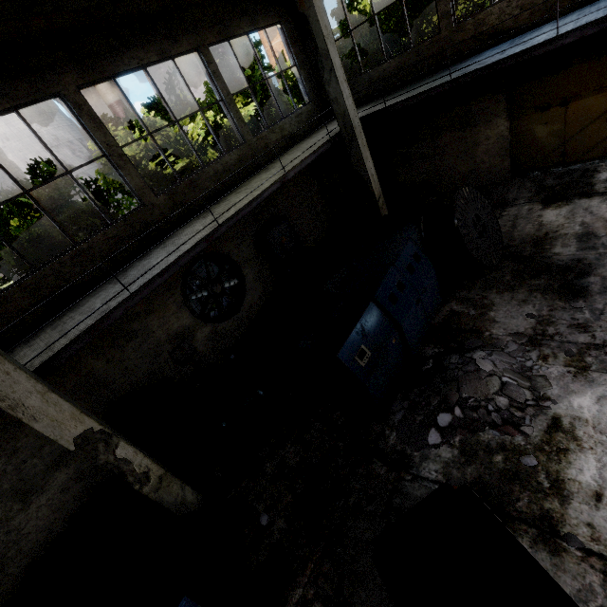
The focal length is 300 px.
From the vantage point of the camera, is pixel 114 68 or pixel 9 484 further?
pixel 114 68

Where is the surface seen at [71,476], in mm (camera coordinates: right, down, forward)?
(-5334, 3981, 6980)

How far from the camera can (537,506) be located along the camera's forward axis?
405 cm

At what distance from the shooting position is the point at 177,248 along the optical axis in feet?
19.6

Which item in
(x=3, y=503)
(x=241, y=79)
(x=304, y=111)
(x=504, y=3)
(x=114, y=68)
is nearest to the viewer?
(x=3, y=503)

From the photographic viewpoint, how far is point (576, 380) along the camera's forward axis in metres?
5.00

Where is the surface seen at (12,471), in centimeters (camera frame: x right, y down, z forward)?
(-598, 346, 624)

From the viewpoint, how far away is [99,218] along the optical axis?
1881cm

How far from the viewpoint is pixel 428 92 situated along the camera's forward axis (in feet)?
27.5

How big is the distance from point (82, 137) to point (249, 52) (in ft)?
204

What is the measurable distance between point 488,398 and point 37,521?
375 inches

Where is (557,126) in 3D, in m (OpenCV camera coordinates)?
(7.88, -5.50, 9.43)

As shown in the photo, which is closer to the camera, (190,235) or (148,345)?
(190,235)

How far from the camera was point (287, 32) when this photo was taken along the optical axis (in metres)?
10.9

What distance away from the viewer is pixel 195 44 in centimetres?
850

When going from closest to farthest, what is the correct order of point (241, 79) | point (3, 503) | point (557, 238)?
point (3, 503) < point (557, 238) < point (241, 79)

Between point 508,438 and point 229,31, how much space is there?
12559 mm

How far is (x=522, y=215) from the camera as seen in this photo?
893 centimetres

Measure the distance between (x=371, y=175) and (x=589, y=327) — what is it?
279 inches

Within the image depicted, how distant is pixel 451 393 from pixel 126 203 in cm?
2056

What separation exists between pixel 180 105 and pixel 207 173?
7554 millimetres

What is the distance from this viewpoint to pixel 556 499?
4023mm

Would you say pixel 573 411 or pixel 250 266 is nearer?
pixel 573 411
